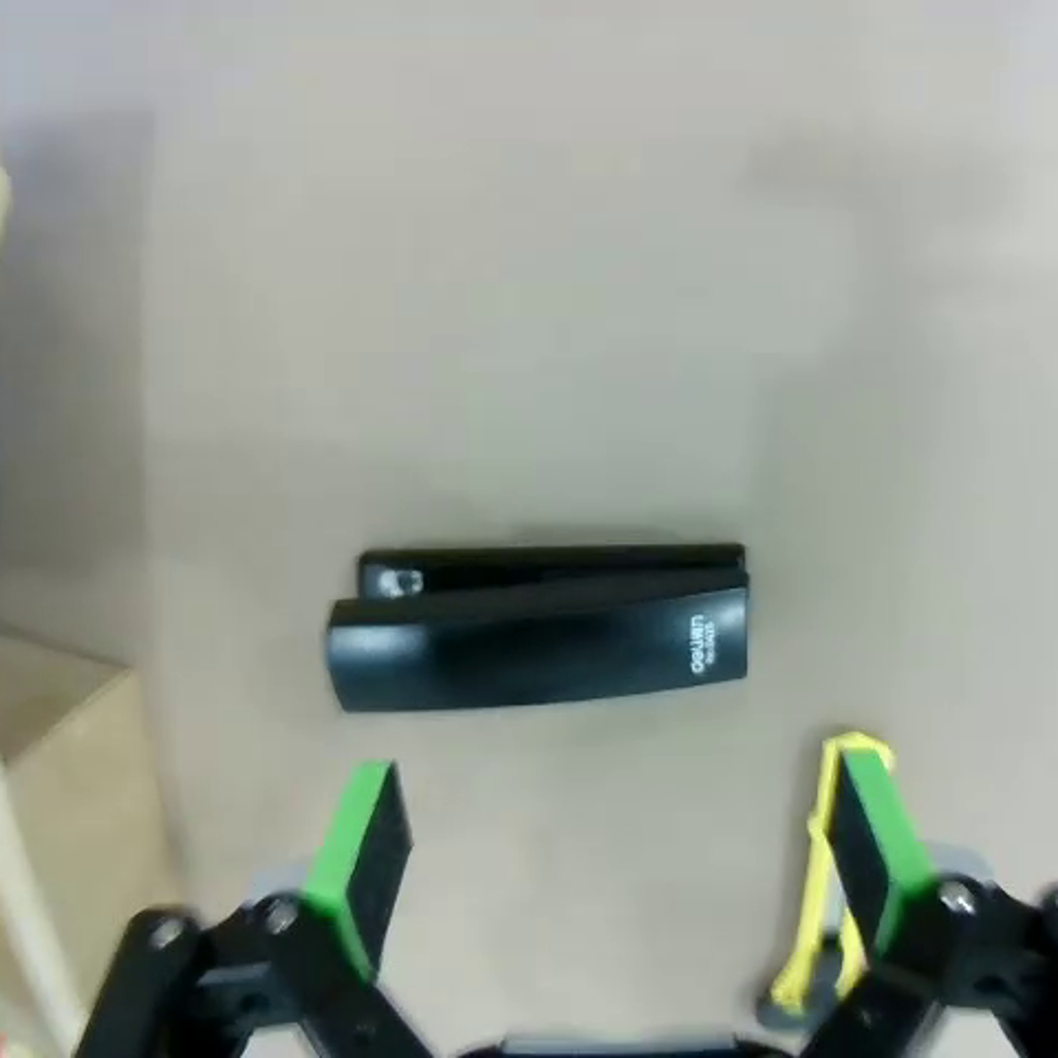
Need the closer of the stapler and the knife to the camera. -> The stapler is the nearer one.
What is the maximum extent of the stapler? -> 4.3 in end to end.
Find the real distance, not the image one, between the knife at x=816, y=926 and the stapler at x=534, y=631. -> About 6.7 in.
